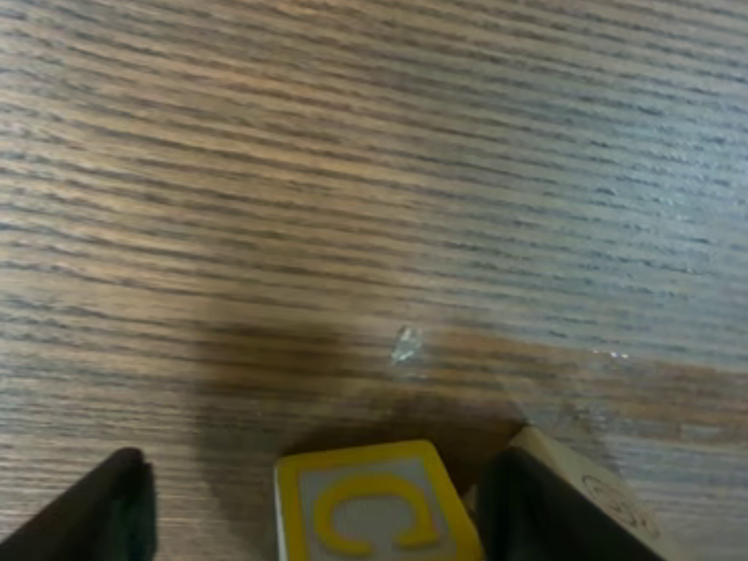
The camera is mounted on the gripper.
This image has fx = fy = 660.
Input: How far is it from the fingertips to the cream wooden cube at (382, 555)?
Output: Estimated at 1.4 cm.
